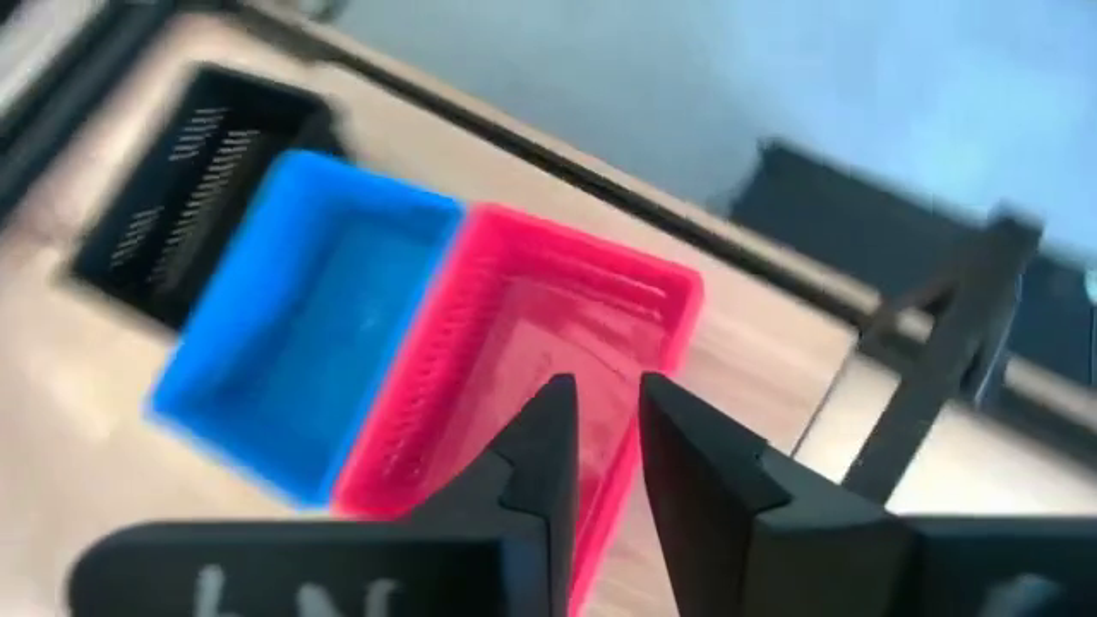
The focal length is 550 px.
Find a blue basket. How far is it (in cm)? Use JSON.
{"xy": [299, 323], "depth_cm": 29.8}
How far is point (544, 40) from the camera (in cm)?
119.8
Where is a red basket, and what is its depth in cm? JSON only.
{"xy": [551, 302], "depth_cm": 28.8}
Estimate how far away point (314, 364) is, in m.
0.291
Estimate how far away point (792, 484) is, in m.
0.062
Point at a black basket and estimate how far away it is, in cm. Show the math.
Location: (245, 117)
Opposite edges: (137, 310), (287, 86)
Apparent size = √((287 − 137)² + (310 − 86)²) = 270 px
Real size ≈ 15.7 cm
Depth = focal length × real size / apparent size = 550 × 15.7 / 270 = 32.0 cm
